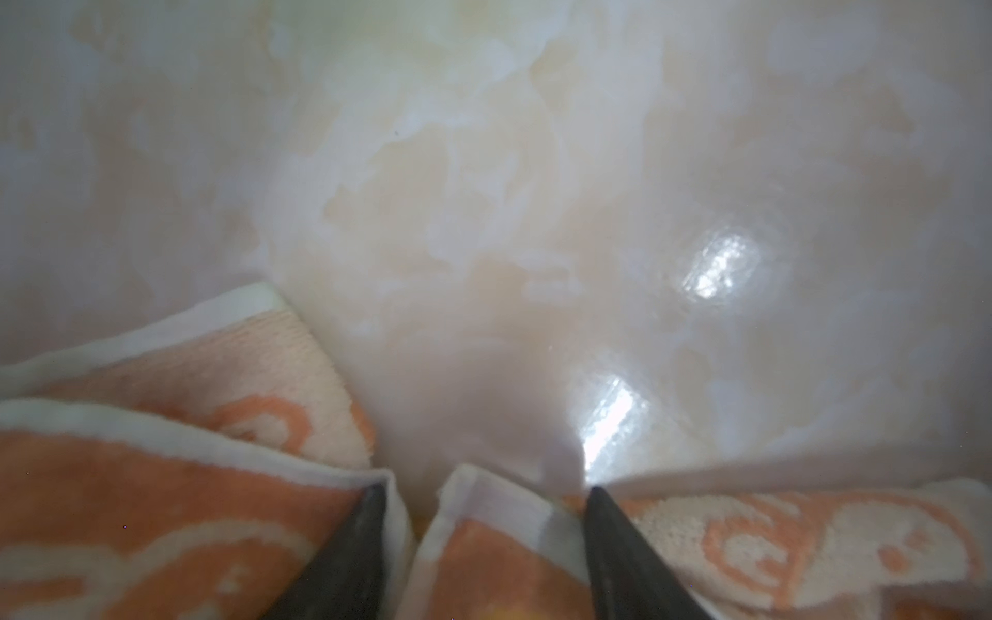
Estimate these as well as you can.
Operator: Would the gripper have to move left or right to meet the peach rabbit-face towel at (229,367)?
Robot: left
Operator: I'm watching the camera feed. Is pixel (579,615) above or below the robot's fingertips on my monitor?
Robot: below
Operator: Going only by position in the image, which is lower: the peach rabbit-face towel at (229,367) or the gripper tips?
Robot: the gripper tips
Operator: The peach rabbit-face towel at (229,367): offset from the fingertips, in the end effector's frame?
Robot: left 59 mm, up 40 mm, forward 6 mm
